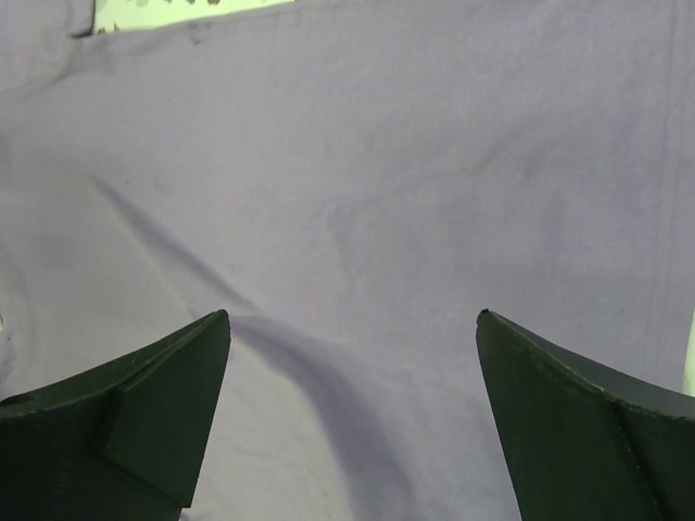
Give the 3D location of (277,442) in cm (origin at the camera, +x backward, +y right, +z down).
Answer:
(-34.9, -6.5, 14.3)

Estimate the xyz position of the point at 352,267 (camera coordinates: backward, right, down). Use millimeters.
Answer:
(-288, -3, 0)

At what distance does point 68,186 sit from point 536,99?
37.6cm

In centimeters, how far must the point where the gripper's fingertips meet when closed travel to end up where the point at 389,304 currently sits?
13.8

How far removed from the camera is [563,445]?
0.09 metres

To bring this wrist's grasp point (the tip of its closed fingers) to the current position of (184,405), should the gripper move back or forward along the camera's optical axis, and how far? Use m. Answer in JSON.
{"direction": "back", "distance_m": 0.040}

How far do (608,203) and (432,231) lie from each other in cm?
9.6

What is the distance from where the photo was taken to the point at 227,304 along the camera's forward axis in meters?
0.34

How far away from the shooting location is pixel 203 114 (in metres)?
0.30

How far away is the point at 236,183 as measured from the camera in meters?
0.31

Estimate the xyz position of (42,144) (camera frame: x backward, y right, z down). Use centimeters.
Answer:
(-36.9, -27.4, -10.7)

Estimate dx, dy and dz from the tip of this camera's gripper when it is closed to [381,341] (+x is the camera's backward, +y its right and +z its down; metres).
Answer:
(-0.144, 0.019, 0.033)

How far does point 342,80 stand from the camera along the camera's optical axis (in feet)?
0.86

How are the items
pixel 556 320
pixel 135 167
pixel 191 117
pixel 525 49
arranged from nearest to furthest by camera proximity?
pixel 525 49 → pixel 556 320 → pixel 191 117 → pixel 135 167

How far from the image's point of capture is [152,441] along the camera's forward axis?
0.304 ft

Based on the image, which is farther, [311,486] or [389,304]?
[311,486]

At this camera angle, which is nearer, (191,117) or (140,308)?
(191,117)

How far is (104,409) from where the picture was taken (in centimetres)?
7.5

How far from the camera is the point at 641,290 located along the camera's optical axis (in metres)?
0.23

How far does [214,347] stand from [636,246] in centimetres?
21.9

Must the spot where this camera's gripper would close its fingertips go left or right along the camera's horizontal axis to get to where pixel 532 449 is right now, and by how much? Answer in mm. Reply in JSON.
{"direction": "right", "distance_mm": 44}

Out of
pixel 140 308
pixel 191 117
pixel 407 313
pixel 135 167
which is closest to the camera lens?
pixel 407 313

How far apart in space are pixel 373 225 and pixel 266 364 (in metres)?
0.14

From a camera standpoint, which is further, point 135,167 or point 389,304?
point 135,167

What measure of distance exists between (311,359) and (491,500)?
157mm

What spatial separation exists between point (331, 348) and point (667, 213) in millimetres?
218

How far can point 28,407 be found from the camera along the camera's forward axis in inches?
2.55
